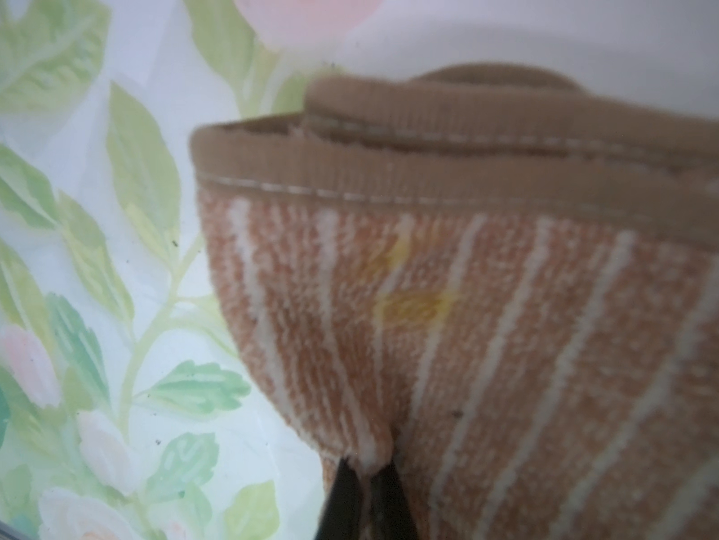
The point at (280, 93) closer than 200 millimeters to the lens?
yes

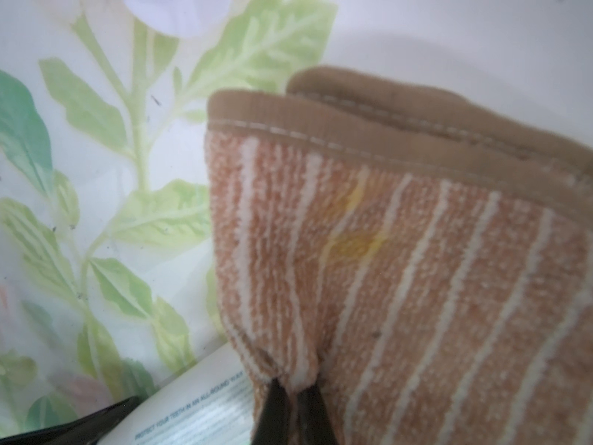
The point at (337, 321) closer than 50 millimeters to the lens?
no

